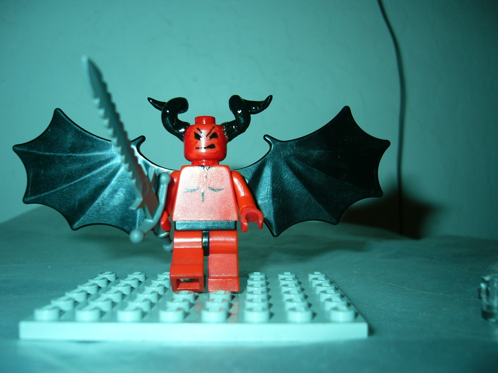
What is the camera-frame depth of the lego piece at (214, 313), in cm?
11.4
